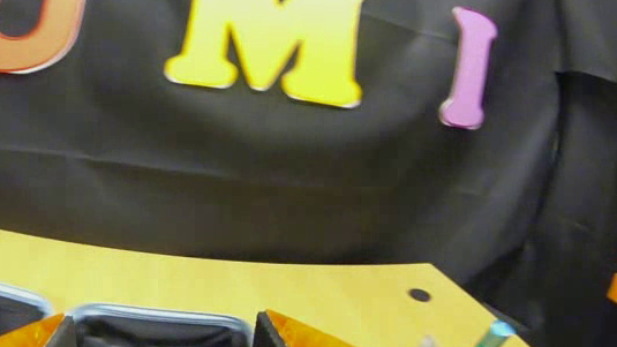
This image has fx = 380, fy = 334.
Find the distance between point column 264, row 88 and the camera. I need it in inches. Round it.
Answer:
The depth is 23 in.
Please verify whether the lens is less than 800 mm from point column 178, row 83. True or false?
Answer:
True.
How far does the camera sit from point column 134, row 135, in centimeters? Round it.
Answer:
It's about 53 cm away.
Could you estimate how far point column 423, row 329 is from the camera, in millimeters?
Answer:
It's about 560 mm away.
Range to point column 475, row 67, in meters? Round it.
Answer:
Somewhere near 0.71 m.
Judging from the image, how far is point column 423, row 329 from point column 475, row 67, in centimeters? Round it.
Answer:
They're about 57 cm apart.
